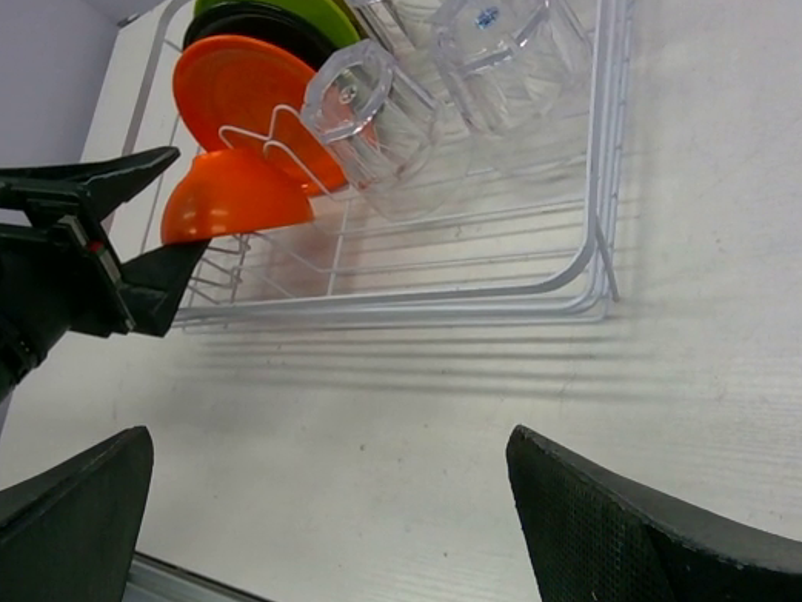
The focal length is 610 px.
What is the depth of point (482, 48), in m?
0.297
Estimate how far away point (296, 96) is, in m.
0.416
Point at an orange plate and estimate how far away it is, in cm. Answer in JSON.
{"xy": [231, 80], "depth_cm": 43.2}
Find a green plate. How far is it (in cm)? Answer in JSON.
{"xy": [324, 16], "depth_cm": 40.4}
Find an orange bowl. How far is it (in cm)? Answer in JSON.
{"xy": [231, 193], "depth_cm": 40.0}
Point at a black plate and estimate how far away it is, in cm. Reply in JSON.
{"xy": [268, 23], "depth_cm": 40.0}
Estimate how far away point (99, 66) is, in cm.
92.0
